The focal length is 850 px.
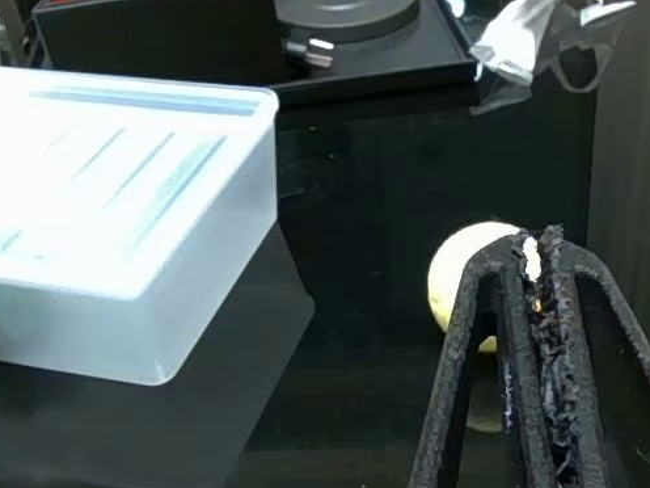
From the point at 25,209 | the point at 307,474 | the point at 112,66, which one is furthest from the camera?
the point at 112,66

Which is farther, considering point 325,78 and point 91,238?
point 325,78

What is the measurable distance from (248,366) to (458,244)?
12.7 centimetres

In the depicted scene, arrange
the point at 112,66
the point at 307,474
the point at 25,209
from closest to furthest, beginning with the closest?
the point at 307,474 → the point at 25,209 → the point at 112,66

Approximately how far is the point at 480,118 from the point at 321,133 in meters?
0.117

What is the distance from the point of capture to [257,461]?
40.0cm

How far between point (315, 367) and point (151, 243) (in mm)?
104

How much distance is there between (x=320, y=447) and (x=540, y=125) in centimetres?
31.8

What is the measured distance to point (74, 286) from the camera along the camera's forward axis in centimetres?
40.2

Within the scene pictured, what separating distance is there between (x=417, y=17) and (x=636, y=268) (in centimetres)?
36.9

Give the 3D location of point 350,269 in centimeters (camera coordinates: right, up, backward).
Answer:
(1.7, -1.5, -50.3)

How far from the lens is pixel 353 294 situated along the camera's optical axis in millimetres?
486

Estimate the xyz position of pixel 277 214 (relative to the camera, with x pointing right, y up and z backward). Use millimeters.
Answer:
(-28, 18, -553)

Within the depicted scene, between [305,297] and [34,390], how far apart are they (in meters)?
0.148

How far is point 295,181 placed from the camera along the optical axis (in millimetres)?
583

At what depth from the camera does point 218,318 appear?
18.94 inches

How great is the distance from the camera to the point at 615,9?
2.431 feet

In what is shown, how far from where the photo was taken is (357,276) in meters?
0.498

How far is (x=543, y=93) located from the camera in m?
0.640

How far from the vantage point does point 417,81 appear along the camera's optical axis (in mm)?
660

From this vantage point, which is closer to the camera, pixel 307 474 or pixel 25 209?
pixel 307 474

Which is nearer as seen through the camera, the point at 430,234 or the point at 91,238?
the point at 91,238

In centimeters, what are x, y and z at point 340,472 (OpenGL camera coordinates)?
(0.8, -10.5, -38.8)
